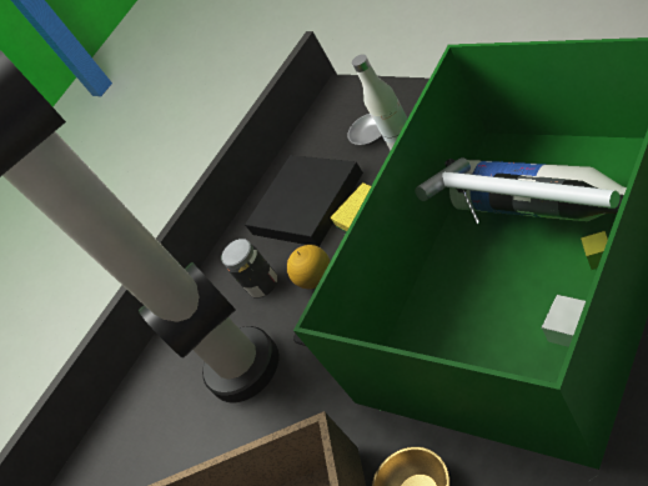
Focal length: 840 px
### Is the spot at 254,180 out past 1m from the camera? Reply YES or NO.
YES

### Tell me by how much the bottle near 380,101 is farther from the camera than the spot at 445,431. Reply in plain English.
0.32m farther.

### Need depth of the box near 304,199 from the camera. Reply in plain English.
It's 1.66m away.

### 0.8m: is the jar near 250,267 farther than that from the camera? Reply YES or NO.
YES

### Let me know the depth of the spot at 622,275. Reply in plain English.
Somewhere near 1.10m.

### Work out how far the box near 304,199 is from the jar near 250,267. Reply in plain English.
roughly 0.21m

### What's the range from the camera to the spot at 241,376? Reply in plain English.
Around 1.44m.

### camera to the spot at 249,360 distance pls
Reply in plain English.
Approximately 1.44m.

